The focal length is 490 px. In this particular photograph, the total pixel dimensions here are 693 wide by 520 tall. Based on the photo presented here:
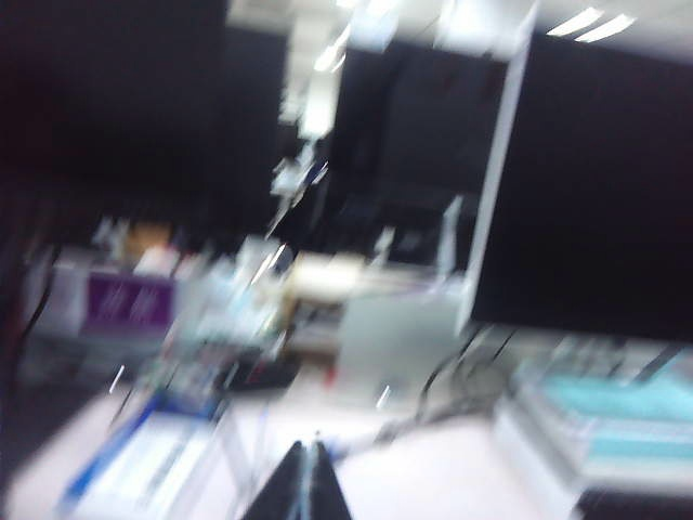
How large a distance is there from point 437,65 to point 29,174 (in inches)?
24.94

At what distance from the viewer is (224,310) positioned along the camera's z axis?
80.9 cm

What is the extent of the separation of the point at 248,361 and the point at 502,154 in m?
0.460

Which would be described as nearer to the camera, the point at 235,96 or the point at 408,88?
the point at 235,96

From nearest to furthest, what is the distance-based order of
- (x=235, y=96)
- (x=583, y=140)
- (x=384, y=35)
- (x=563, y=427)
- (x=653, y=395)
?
(x=583, y=140) < (x=563, y=427) < (x=653, y=395) < (x=235, y=96) < (x=384, y=35)

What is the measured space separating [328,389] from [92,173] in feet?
1.458

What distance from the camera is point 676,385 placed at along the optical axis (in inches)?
26.07

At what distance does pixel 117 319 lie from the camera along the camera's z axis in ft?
2.149

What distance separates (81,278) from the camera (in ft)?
2.081

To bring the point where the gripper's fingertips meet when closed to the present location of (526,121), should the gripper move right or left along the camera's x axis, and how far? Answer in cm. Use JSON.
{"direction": "right", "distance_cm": 18.2}

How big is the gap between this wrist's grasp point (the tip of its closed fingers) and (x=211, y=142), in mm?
450

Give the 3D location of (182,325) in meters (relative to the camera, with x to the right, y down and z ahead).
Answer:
(-0.236, 0.088, 0.672)

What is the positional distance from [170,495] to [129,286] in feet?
0.943

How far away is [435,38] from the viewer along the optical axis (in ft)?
2.707

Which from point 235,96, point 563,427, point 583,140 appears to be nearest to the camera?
point 583,140

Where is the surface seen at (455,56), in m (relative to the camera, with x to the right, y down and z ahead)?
(0.169, -0.348, 0.840)

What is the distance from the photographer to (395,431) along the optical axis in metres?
0.658

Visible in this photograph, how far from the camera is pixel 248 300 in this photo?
824mm

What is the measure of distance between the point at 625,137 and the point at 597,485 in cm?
36.3

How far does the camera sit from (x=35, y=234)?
57.5 centimetres

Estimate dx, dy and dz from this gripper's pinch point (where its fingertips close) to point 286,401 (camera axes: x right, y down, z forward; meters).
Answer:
(-0.090, 0.163, 0.609)

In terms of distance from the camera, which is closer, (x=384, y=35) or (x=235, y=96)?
(x=235, y=96)

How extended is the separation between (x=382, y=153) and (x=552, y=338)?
44.4cm

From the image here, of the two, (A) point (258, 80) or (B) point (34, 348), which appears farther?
(A) point (258, 80)

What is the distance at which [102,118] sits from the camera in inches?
18.87

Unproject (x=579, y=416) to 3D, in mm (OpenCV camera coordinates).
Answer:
(246, 170, 543)

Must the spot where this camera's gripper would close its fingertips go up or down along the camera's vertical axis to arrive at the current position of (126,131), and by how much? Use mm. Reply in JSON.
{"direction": "up", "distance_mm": 165}
